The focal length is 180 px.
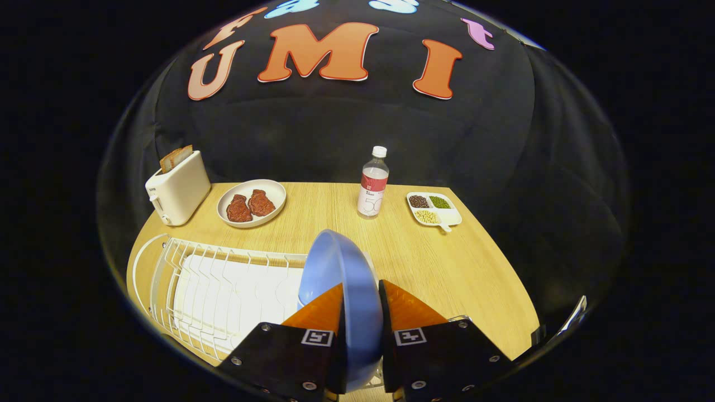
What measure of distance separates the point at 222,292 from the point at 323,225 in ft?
0.944

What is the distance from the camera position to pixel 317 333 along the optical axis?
0.214ft

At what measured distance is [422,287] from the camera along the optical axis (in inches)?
12.23

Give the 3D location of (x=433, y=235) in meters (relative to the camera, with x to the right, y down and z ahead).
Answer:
(0.178, 0.077, 0.431)

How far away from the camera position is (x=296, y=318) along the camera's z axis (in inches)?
3.21

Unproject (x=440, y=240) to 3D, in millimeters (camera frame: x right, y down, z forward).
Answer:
(192, 92, 418)

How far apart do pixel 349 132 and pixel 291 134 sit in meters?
0.188

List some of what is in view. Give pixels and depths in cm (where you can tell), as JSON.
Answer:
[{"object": "bottle", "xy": [373, 184], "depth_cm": 39.5}, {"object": "toaster", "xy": [177, 187]}, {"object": "blue plate", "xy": [342, 279]}, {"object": "white dish rack", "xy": [223, 290], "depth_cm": 22.5}, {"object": "wooden table", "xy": [447, 262], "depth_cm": 36.3}]

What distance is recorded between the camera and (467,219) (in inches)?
19.46

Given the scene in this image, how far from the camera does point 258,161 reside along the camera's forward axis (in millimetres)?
556

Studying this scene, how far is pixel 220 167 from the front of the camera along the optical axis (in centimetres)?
53.9

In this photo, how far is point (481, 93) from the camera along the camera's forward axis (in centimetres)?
44.3

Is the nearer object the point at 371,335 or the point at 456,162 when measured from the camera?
the point at 371,335

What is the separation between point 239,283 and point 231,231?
0.160 m

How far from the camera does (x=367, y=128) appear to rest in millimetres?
533

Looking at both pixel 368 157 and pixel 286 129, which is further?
pixel 368 157

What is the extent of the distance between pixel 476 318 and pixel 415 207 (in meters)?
0.365

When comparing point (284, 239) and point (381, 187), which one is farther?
point (381, 187)
